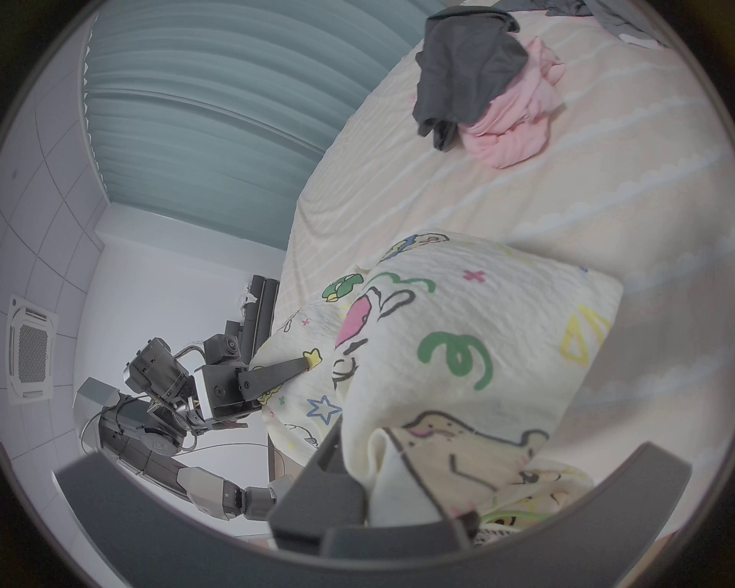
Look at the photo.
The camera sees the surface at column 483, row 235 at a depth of 0.7 feet.
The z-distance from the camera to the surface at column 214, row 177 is 4.6 feet.
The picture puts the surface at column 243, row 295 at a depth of 7.4 feet.
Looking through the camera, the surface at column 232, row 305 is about 7.1 feet away.
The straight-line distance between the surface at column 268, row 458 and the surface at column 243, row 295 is 7.0 feet.
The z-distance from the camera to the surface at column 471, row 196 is 0.7 feet.
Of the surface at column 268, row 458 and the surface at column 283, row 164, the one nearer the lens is the surface at column 283, row 164.
